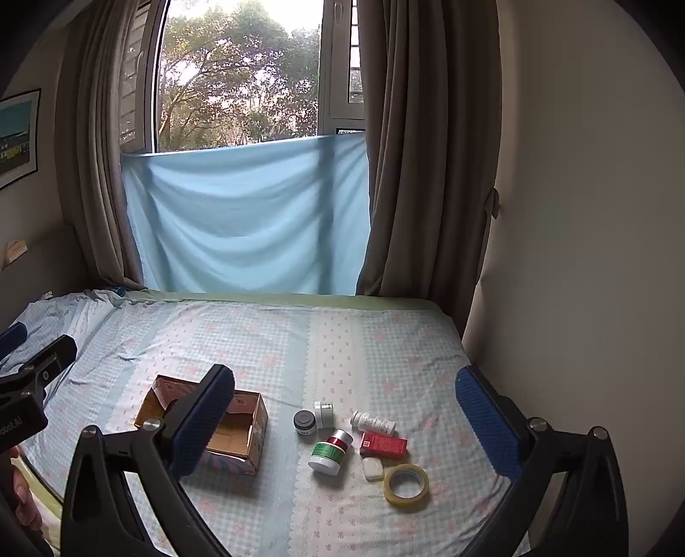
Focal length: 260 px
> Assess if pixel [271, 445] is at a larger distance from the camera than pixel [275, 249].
no
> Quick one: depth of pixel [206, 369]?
71.2 centimeters
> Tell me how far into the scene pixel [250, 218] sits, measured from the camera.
110.2 centimeters
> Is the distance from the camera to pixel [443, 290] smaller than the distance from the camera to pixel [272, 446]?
no
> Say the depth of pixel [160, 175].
95.7 centimeters
